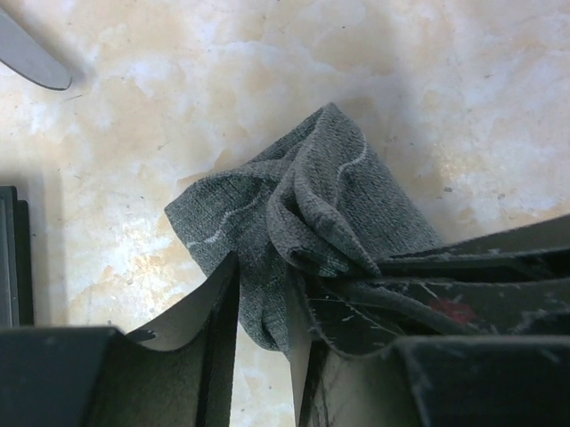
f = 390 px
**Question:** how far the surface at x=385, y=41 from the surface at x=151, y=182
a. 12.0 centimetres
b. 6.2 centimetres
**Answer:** a

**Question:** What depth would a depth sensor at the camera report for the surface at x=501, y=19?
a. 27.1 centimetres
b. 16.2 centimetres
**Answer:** b

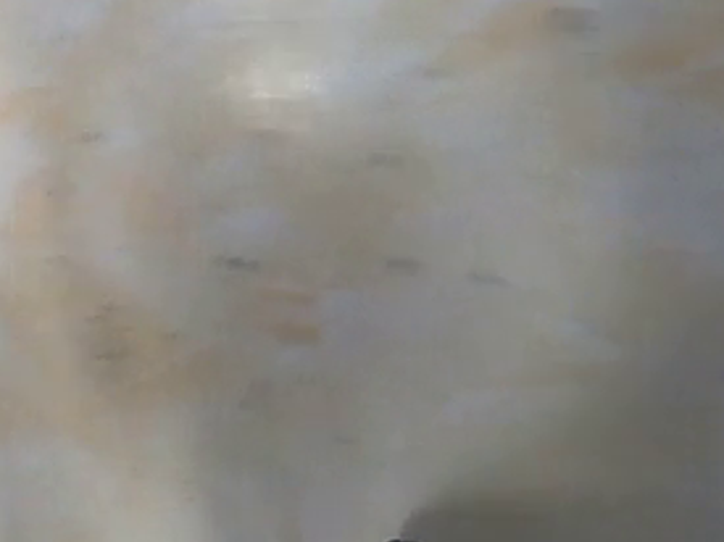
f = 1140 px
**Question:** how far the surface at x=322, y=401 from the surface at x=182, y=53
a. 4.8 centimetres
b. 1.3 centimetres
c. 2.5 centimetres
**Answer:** a

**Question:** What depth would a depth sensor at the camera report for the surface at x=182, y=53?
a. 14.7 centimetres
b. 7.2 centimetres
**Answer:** a

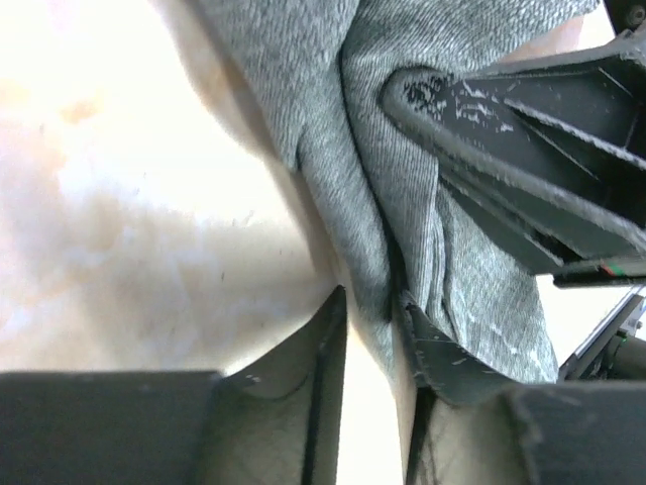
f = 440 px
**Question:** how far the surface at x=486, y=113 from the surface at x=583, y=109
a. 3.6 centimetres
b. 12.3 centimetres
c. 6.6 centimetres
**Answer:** a

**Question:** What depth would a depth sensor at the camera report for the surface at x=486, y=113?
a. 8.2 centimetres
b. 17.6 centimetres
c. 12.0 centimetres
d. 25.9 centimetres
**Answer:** c

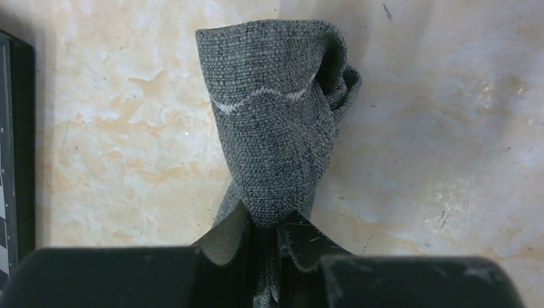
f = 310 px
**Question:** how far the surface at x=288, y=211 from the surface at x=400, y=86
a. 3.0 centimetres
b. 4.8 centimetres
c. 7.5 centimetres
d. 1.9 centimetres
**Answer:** c

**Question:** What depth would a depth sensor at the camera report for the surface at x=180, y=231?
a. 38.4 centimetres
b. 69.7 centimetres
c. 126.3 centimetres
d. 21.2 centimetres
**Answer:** d

